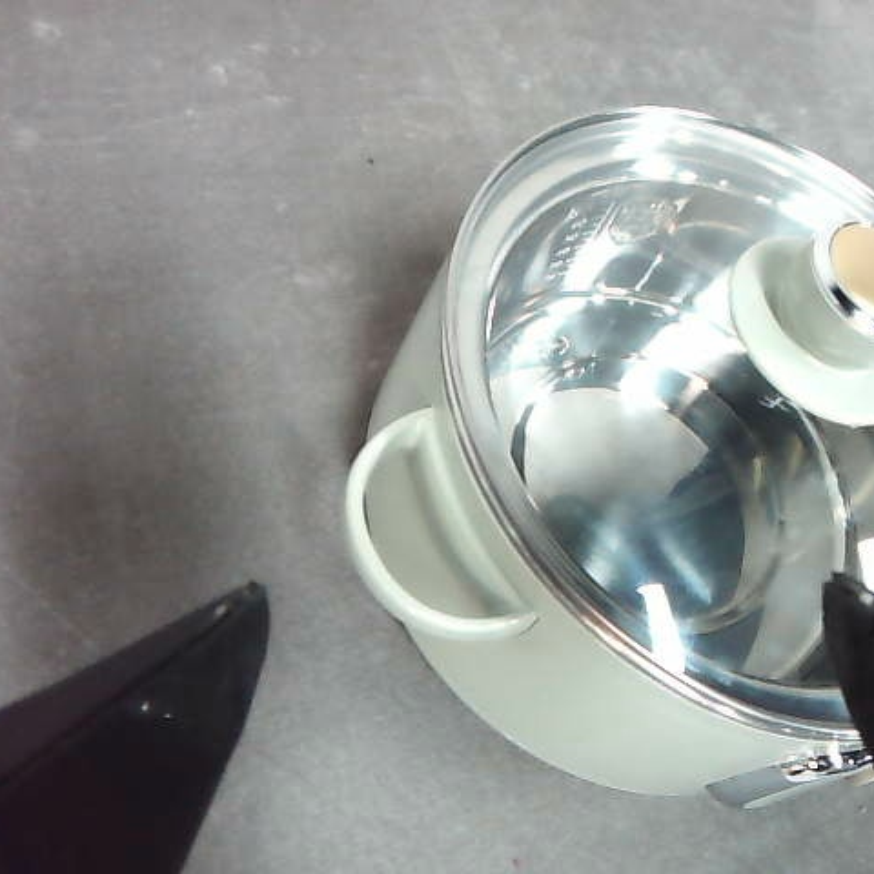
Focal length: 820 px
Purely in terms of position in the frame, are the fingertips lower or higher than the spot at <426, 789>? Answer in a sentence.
The fingertips are higher in the frame.
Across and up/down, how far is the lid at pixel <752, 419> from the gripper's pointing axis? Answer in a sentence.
The alignment correction needed for the lid at pixel <752, 419> in the tool frame is 103 millimeters to the right and 65 millimeters down.
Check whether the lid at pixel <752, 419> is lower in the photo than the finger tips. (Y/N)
N.
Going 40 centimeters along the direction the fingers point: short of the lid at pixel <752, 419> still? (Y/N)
N.
